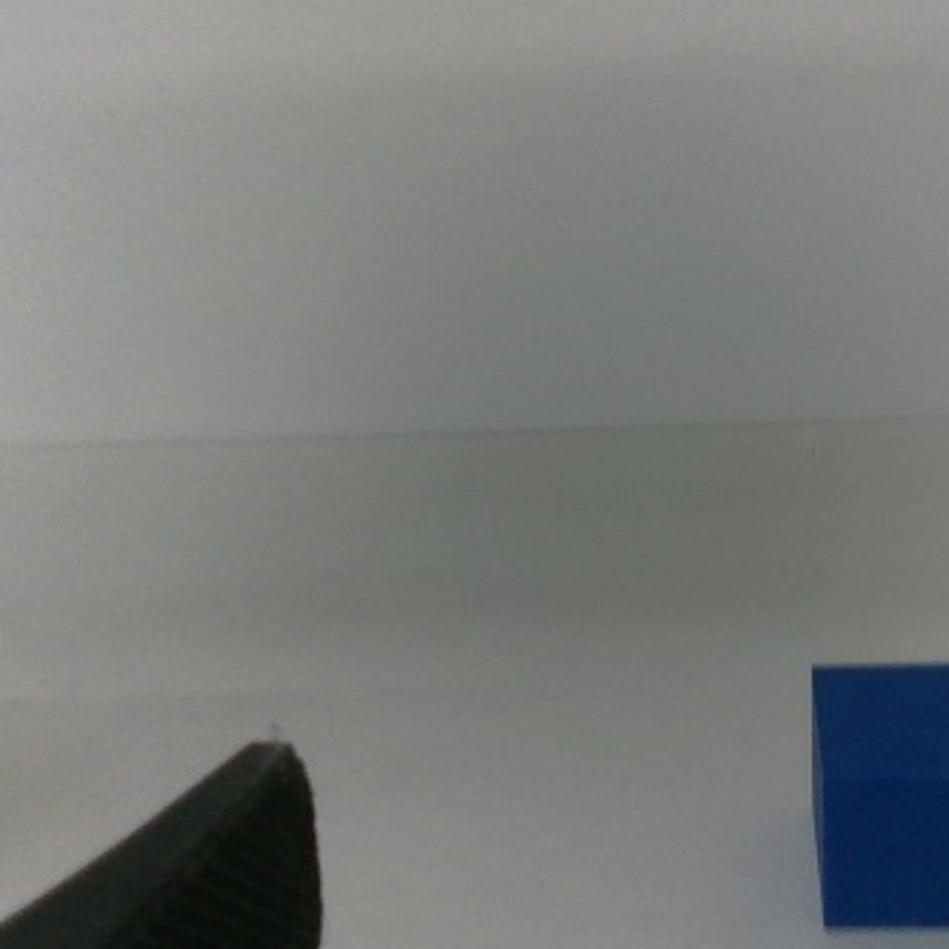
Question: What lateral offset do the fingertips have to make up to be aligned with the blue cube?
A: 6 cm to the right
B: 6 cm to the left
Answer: A

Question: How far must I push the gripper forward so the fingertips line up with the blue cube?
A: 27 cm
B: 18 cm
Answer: B

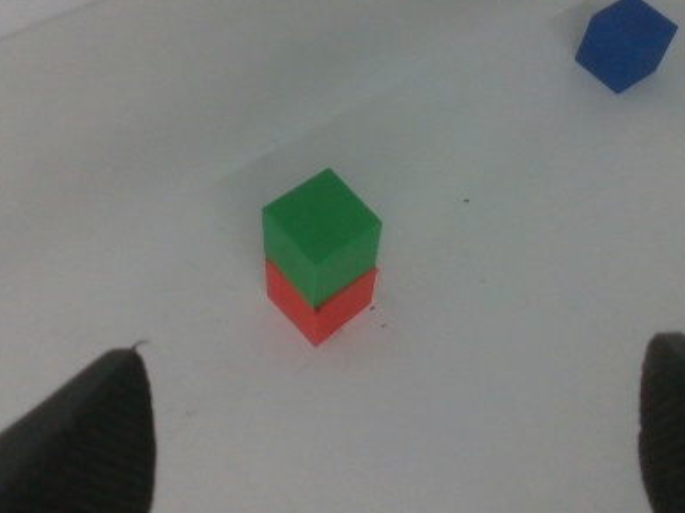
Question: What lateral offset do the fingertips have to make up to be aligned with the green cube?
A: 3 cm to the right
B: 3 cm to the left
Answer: B

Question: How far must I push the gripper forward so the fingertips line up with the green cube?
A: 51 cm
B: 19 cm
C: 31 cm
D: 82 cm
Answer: C

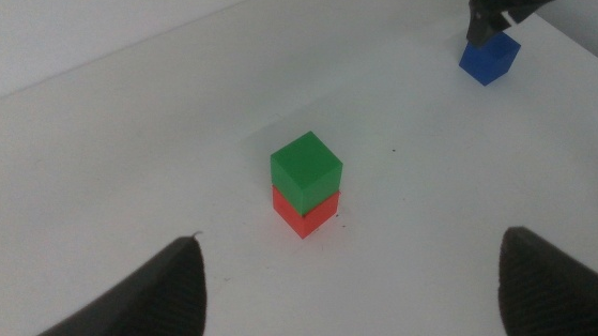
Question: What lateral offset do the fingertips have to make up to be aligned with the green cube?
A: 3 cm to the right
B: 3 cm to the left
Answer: B

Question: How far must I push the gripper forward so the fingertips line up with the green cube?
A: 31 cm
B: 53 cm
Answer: A

